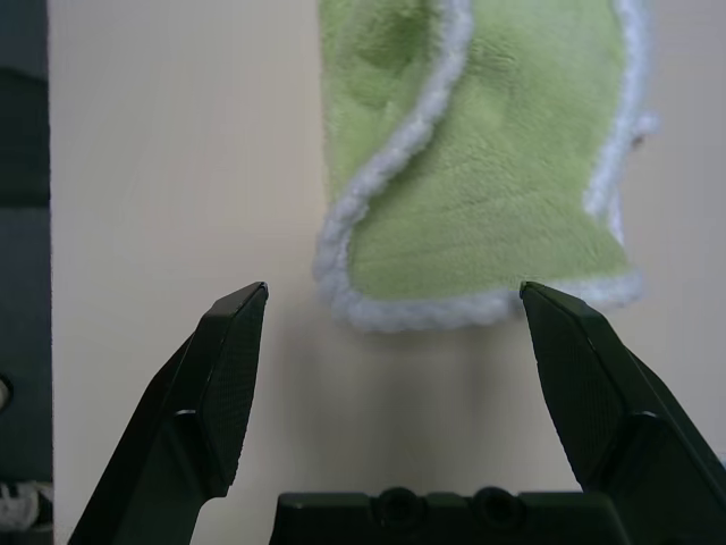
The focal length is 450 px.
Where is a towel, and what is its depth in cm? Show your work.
Pixel: (484, 119)
Endpoints: (328, 165), (622, 165)
Size in the image = 622 − 328 = 294 px
True size ≈ 12.2 cm
Distance from the camera = focal length × true size / size in the image = 450 × 12.2 / 294 = 18.7 cm
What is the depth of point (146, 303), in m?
0.21
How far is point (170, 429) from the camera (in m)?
0.08
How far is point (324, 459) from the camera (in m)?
0.23
